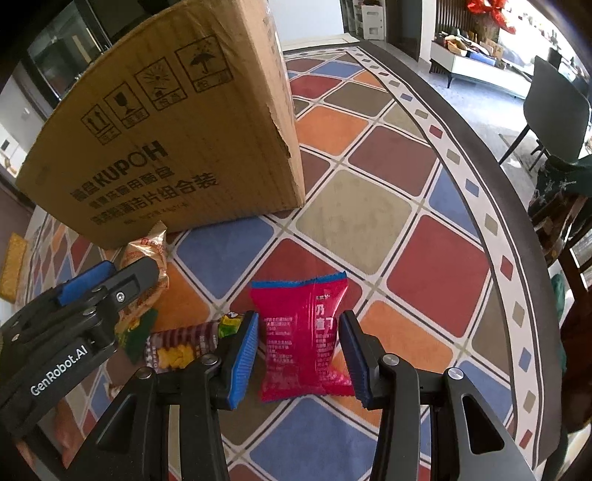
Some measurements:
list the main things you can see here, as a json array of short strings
["cardboard box", "pink packet", "multicoloured wrapper", "shiny orange-gold wrapper", "tiled tabletop", "black gripper with blue pads", "grey chair", "low white cabinet"]
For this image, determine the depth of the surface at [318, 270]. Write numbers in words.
Fifteen centimetres.
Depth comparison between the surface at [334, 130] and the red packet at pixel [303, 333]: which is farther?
The surface at [334, 130].
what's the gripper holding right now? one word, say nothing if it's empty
nothing
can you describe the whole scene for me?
a black gripper with blue pads is open over a table with colourful tiles, with a pink packet lying near its jaws. a couple of other wrappers and a big cardboard box with printed symbols are on the table too. in the background there's a grey chair and a low white cabinet with clutter on it.
